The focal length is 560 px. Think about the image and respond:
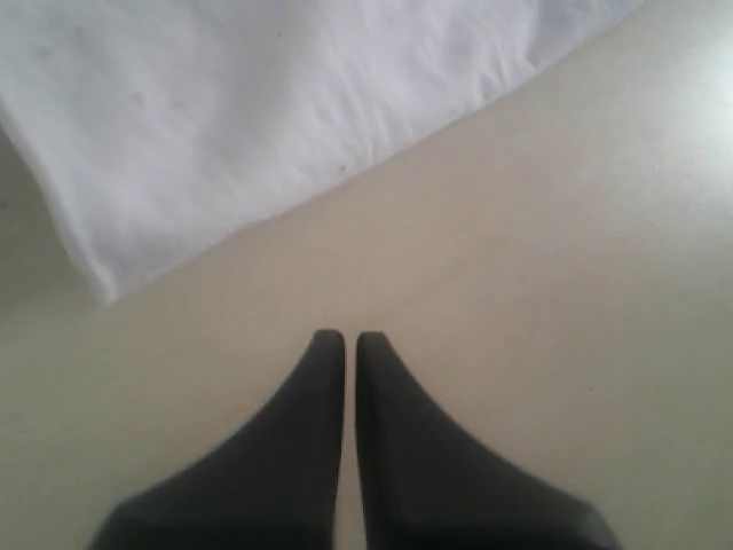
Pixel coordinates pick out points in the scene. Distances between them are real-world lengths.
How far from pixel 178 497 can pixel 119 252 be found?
0.125 meters

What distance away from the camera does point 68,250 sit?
6.65 inches

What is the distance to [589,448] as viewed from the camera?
0.737ft

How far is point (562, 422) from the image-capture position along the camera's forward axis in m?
0.222

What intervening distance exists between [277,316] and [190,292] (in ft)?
0.095

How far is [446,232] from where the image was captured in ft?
0.725

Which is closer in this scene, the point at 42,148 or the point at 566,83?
the point at 42,148

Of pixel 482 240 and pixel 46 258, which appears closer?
pixel 46 258

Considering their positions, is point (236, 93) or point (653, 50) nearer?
point (236, 93)

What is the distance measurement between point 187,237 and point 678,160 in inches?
9.34

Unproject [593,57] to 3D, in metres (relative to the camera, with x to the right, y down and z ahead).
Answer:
(0.111, -0.093, 0.276)

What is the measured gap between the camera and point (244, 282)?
0.611 ft

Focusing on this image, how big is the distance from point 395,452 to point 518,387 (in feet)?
0.504

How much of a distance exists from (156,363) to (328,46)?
0.129 m

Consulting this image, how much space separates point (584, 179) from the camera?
254mm

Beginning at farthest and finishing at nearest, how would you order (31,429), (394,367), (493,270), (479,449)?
(493,270) → (31,429) → (394,367) → (479,449)

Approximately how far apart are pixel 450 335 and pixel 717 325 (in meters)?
0.146

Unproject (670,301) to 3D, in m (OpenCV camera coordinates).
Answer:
(0.139, 0.024, 0.259)

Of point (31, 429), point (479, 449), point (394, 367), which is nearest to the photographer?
point (479, 449)

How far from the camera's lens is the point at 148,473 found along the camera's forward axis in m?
0.163

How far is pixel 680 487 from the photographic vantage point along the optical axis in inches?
9.45

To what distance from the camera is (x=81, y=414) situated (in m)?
0.160

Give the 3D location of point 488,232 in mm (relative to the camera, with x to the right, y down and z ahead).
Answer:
(50, -7, 228)
